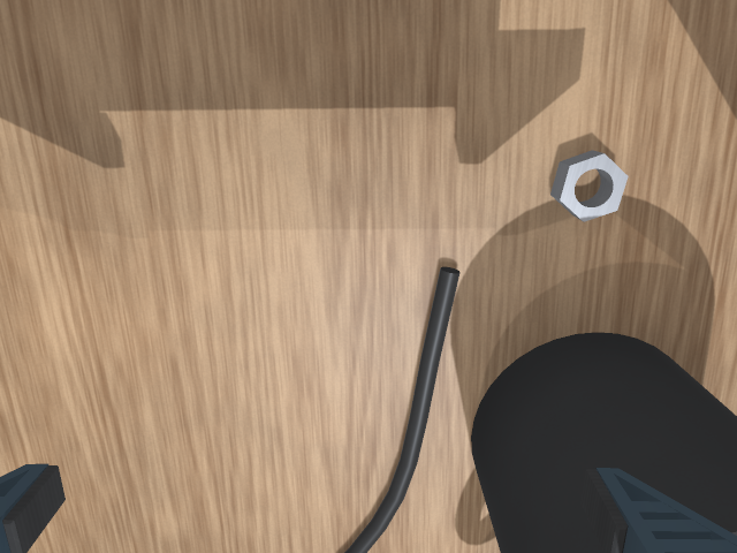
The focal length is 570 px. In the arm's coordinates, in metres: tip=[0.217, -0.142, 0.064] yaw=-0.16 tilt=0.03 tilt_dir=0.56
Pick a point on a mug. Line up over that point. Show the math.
Mug: at (593, 425)
Where the gripper would land: (340, 302)
Error right in the picture ≈ 0.074 m
Error up in the picture ≈ -0.016 m
Picture right, in the arm's axes = (cos(yaw), sin(yaw)) = (cos(-0.16), sin(-0.16)) = (0.987, -0.159)
Picture up, in the arm's axes = (-sin(yaw), cos(yaw)) = (0.159, 0.987)
Move = error right × picture right + error up × picture up = 0.074 × (0.987, -0.159) + (-0.016) × (0.159, 0.987) = (0.070, -0.028) m
Goal = tip + move = (0.217, -0.142) + (0.070, -0.028) = (0.287, -0.170) m
Length of the move = √(0.070² + (-0.028)²) = 0.075 m
Already lined up (within 0.02 m)? 0.075 ≥ 0.02, so no
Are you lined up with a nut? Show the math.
Nut: at (603, 194)
Where the gripper would land: (340, 302)
Error right in the picture ≈ 0.088 m
Error up in the picture ≈ 0.040 m
Picture right, in the arm's axes = (cos(yaw), sin(yaw)) = (cos(-0.16), sin(-0.16)) = (0.987, -0.159)
Picture up, in the arm's axes = (-sin(yaw), cos(yaw)) = (0.159, 0.987)
Move = error right × picture right + error up × picture up = 0.088 × (0.987, -0.159) + 0.040 × (0.159, 0.987) = (0.093, 0.025) m
Goal = tip + move = (0.217, -0.142) + (0.093, 0.025) = (0.310, -0.117) m
Length of the move = √(0.093² + 0.025²) = 0.096 m
Lined up (within 0.02 m)? 0.096 ≥ 0.02, so no
